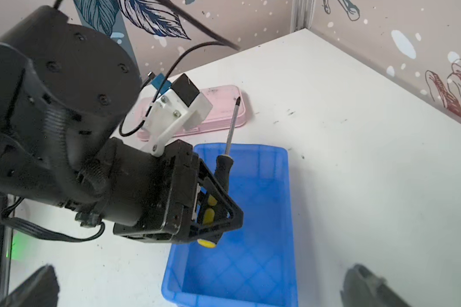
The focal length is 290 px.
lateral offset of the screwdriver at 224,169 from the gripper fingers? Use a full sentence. The left/right displacement of the screwdriver at 224,169 relative to the tool tip is 0.9in to the right.
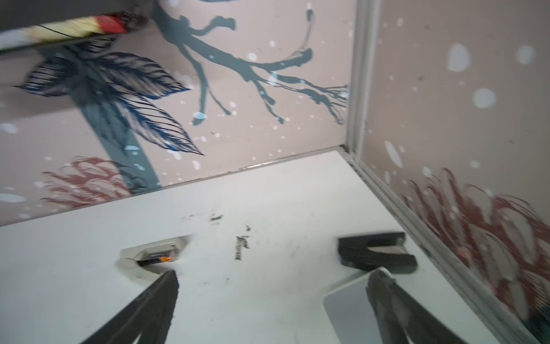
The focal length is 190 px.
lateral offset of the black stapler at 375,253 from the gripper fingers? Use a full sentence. The left/right displacement of the black stapler at 375,253 relative to the tool tip is 5.8in to the right.
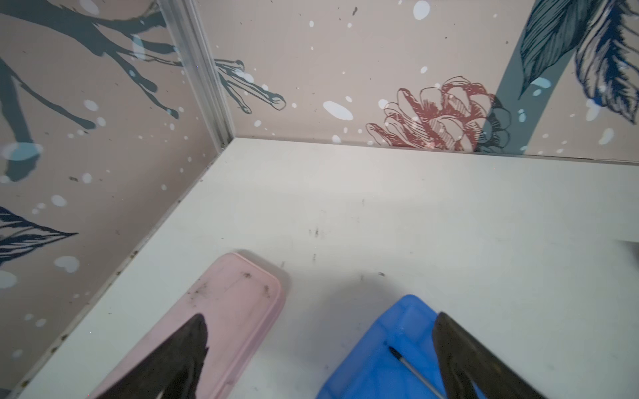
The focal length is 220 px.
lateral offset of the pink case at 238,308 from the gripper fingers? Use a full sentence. The left/right displacement of the pink case at 238,308 relative to the tool tip is 3.0in to the left.
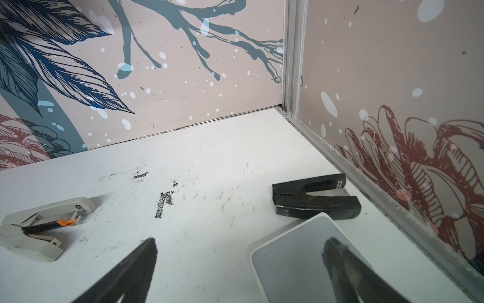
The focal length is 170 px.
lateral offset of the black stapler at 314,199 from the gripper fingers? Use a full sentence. The left/right displacement of the black stapler at 314,199 relative to the tool tip is 3.6in to the right.
